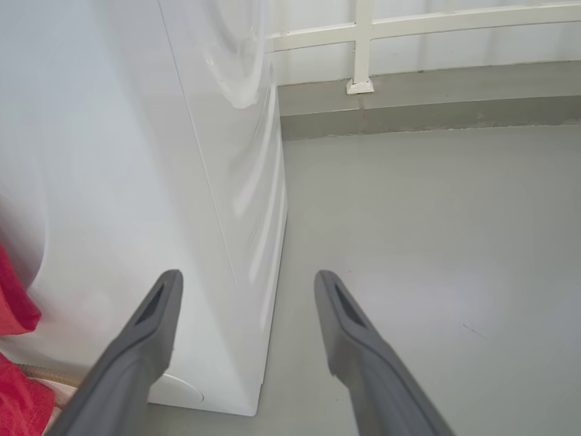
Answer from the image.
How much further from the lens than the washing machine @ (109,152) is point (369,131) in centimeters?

About 81.9 centimetres.

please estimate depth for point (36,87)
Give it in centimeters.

13.7 centimetres, roughly.

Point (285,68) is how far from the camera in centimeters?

104.3 centimetres, roughly.

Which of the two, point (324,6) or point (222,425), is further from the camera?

Point (324,6) is further away.

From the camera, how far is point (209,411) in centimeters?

Close to 42.5 centimetres.

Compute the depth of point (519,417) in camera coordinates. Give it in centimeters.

Looks like 41.3 centimetres.

